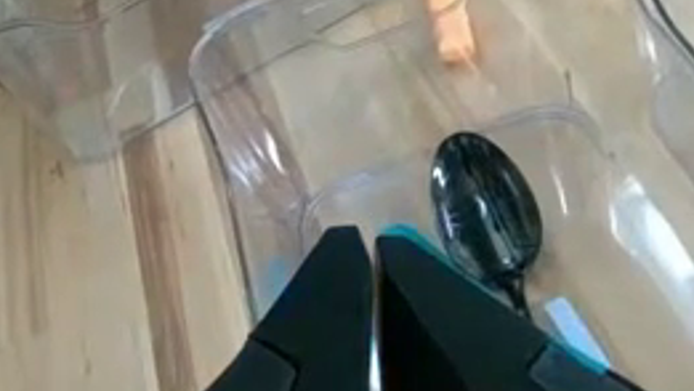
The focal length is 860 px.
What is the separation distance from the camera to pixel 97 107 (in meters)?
0.478

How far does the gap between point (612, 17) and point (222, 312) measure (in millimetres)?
243

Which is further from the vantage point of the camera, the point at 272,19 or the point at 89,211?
the point at 272,19

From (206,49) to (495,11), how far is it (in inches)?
6.60

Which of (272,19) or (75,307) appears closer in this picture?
(75,307)

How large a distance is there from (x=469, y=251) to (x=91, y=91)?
0.795 feet

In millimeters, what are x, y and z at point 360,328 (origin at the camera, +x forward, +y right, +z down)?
(78, 1, 12)

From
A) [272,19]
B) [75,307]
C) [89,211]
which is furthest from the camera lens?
[272,19]

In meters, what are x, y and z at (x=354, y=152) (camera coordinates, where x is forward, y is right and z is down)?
(0.424, 0.003, -0.022)

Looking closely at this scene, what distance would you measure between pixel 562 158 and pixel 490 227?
0.061 meters

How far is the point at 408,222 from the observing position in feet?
1.280

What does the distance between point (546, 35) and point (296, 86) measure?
133 mm

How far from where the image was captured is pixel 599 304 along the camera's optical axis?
344mm

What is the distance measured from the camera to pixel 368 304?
3.31 inches

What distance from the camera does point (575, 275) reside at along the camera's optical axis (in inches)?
13.97

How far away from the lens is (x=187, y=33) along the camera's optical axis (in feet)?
1.689

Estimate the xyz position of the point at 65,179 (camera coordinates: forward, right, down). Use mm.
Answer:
(466, -154, -9)

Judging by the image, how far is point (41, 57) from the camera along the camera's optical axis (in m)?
0.444

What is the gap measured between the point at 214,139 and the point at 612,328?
22.2 centimetres

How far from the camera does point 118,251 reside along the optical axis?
424mm

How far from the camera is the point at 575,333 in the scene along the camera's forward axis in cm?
34.0

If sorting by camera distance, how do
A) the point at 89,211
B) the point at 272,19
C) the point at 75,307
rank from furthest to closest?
the point at 272,19
the point at 89,211
the point at 75,307
